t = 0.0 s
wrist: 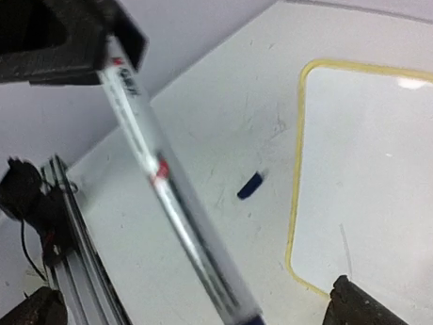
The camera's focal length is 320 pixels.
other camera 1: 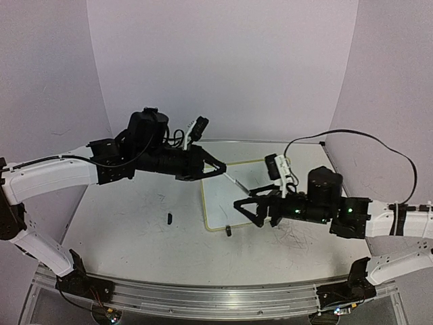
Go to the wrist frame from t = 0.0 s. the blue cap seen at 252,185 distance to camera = 43 cm
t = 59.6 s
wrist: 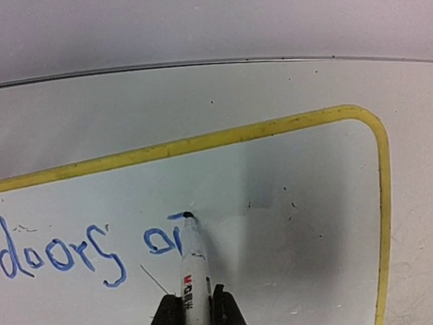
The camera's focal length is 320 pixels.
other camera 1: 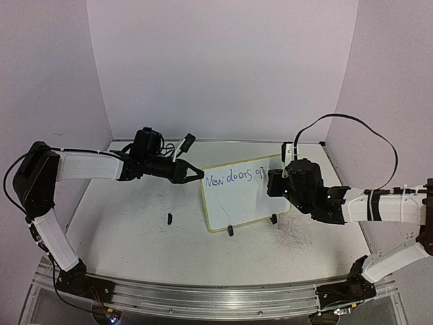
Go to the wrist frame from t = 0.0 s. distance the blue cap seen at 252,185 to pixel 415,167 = 25 cm
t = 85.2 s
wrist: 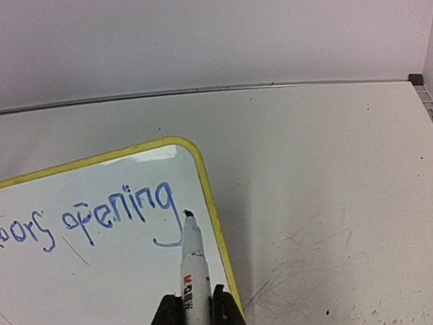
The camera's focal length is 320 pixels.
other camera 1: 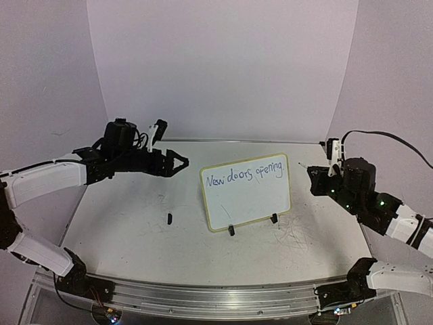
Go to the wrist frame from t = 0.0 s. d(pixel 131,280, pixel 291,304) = 22 cm
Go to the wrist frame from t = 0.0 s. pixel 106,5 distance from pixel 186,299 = 34 cm
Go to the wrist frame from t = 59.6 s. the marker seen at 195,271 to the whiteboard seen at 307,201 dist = 6 cm
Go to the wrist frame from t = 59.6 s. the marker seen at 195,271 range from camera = 11 cm
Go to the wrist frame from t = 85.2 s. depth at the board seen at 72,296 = 25 cm
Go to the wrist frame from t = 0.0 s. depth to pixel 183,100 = 65 cm
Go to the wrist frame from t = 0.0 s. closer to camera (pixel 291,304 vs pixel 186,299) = Pixel 291,304
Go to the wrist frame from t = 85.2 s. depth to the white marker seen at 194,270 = 10 cm
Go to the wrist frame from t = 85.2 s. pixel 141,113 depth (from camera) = 60 cm
